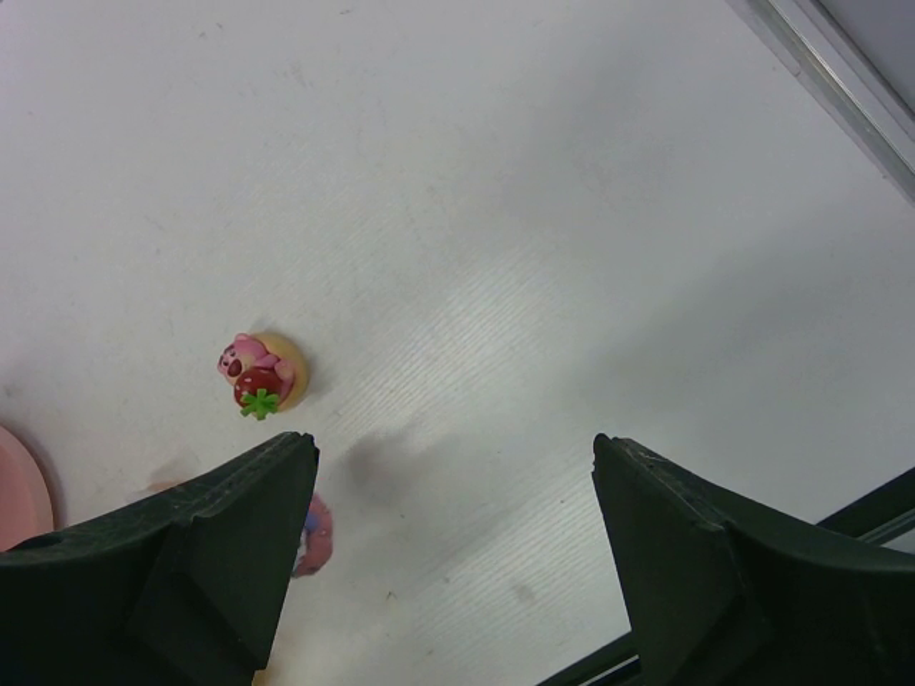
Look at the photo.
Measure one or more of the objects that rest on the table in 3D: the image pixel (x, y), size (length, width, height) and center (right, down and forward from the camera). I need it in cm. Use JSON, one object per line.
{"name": "pink bear figurine", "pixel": [246, 352], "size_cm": [5.5, 3.0, 3.8], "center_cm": [-13.8, 1.7, 40.6]}

